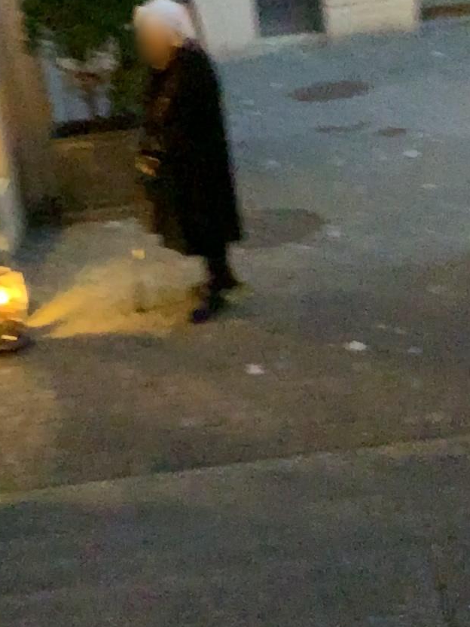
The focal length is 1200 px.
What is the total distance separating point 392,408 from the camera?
15.4 ft

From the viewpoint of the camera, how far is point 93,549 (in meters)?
2.78

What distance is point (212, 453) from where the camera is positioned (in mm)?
4384

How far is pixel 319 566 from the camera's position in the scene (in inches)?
94.3

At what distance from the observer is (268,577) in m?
2.39
